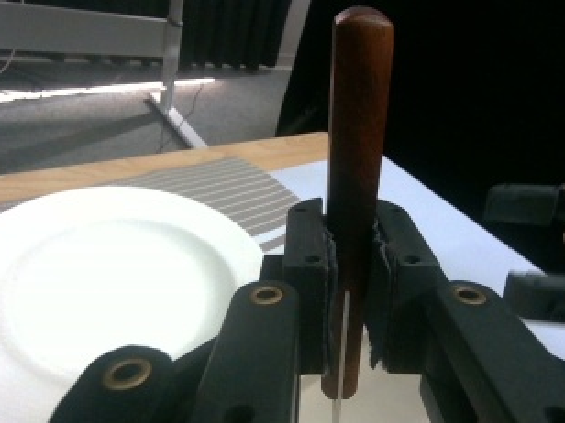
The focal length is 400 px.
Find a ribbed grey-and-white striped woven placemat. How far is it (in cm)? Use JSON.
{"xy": [224, 184], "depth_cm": 45.8}
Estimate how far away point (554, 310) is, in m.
0.177
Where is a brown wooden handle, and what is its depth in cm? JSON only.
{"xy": [362, 68], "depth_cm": 7.6}
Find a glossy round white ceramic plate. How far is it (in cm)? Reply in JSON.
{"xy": [101, 270], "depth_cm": 30.6}
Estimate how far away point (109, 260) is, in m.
0.314
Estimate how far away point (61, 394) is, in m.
0.215
